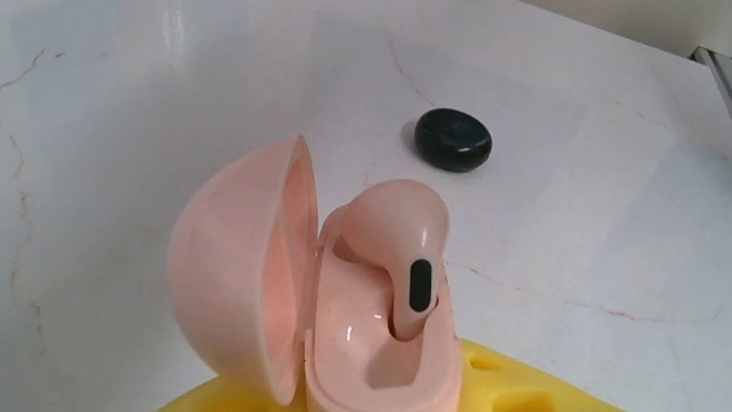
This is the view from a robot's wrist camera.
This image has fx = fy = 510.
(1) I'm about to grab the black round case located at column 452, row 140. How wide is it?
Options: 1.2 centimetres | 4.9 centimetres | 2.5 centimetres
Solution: 4.9 centimetres
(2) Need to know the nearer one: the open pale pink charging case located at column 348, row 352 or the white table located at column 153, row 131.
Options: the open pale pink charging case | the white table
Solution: the open pale pink charging case
